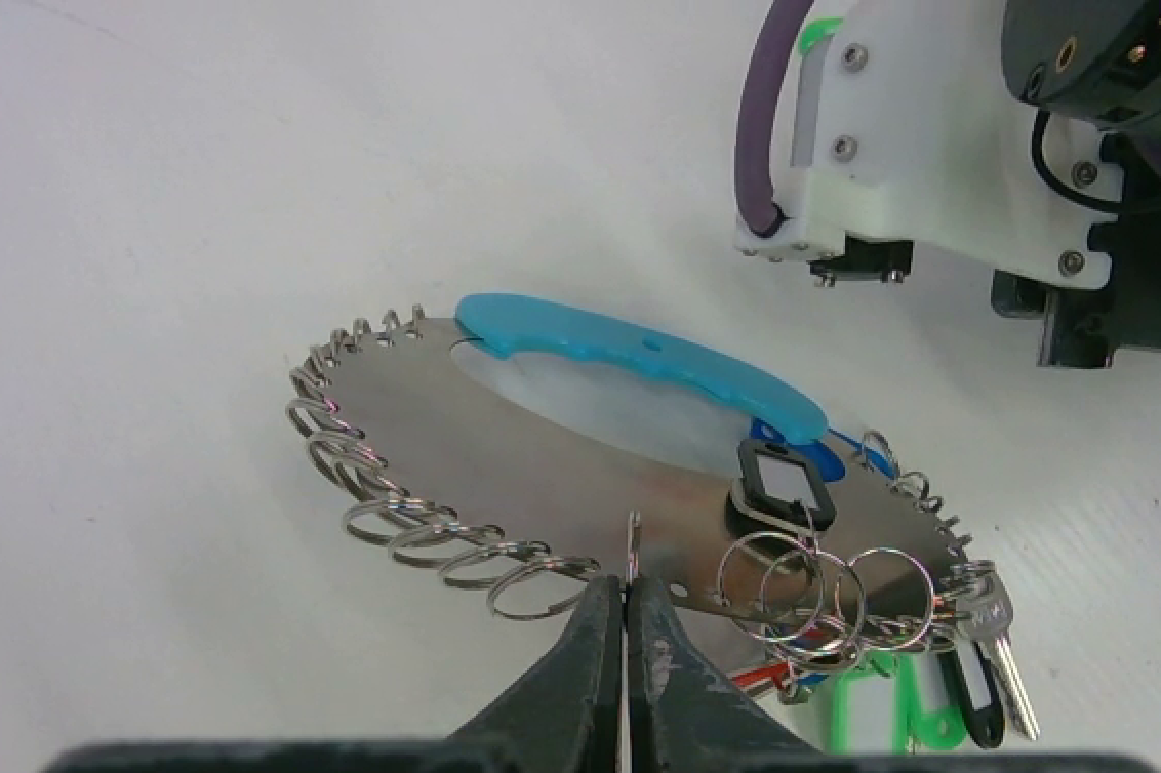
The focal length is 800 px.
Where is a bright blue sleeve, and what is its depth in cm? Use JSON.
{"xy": [649, 359], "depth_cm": 23.4}
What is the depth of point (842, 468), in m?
0.223
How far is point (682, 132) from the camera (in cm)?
28.3
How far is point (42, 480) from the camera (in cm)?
23.2
